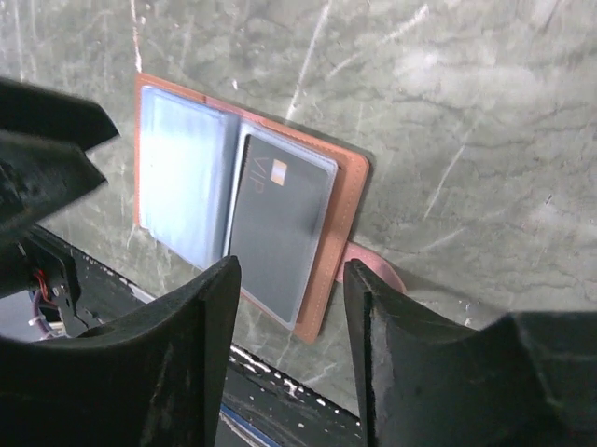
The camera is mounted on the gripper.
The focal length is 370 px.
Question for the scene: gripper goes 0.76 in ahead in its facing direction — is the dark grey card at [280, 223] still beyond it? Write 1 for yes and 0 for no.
1
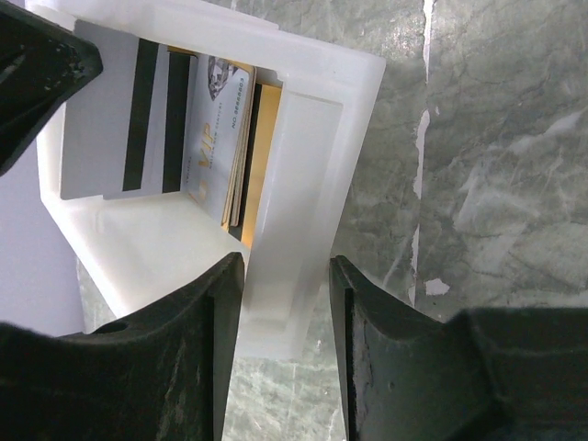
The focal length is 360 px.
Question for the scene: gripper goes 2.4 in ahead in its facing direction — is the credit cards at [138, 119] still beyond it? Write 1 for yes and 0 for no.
1
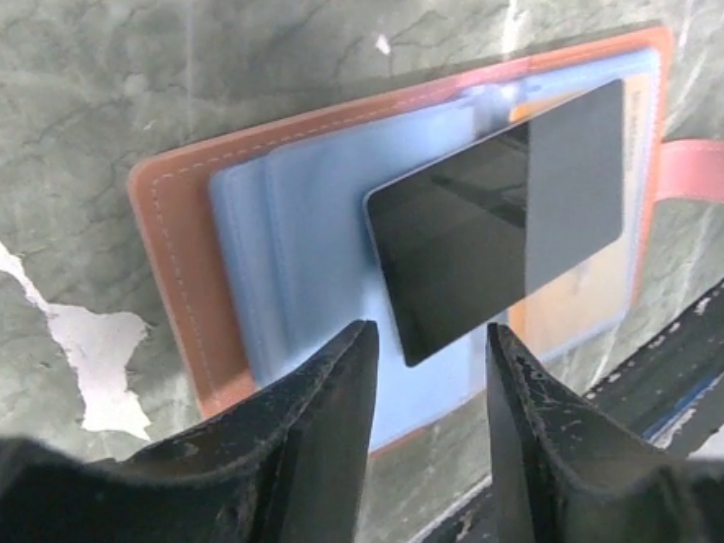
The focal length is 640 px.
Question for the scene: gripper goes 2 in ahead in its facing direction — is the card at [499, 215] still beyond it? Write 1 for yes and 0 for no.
0
